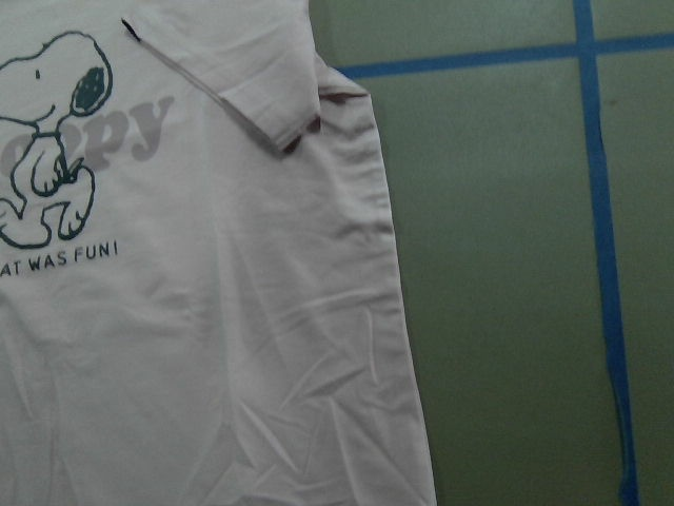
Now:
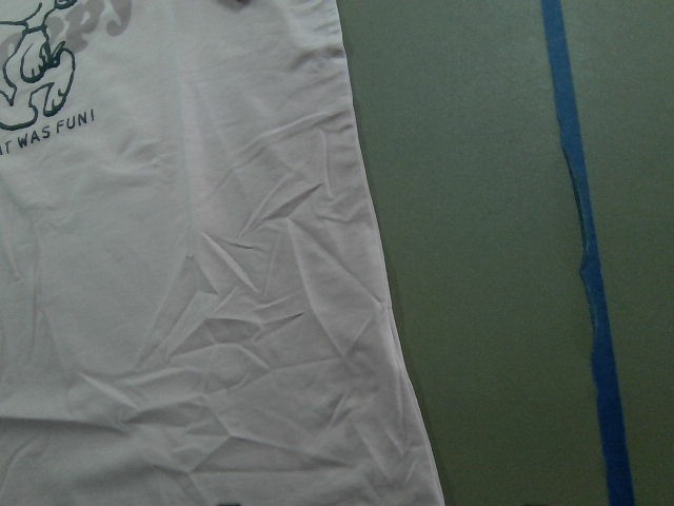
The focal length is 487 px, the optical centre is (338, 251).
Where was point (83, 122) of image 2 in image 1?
[105, 254]
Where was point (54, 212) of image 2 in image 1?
[72, 352]
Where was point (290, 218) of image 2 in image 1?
[333, 398]
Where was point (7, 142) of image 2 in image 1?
[17, 262]
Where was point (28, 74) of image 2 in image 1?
[41, 187]
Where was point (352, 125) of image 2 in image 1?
[399, 310]
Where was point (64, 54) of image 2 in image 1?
[83, 171]
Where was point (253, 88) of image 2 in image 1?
[295, 250]
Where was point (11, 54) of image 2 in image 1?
[18, 159]
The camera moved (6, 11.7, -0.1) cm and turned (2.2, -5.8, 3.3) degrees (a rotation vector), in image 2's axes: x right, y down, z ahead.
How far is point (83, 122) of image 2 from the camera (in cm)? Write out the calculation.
Same point in image 1: (105, 254)
Lens distortion: small
With the camera's turn undone = (105, 254) rotated by (-2.2, 5.8, -3.3) degrees = (164, 284)
Parallax in y = 284 - 122 = 162 px
Pixels from centre = 284 - 251 = 33 px
Depth = (focal length × move down - pixels from centre × move ahead) / parallax = (487 × 11.7 - 33 × (-0.1)) / 162 = (5697.9 - (-3.3)) / 162 = 5701.2 / 162 = 35.2 cm
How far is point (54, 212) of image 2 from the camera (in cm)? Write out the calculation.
Same point in image 1: (72, 352)
Lens distortion: small
With the camera's turn undone = (72, 352) rotated by (-2.2, 5.8, -3.3) degrees = (137, 380)
Parallax in y = 380 - 212 = 168 px
Pixels from centre = 380 - 251 = 129 px
Depth = (focal length × move down - pixels from centre × move ahead) / parallax = (487 × 11.7 - 129 × (-0.1)) / 168 = (5697.9 - (-12.9)) / 168 = 5710.8 / 168 = 34.0 cm
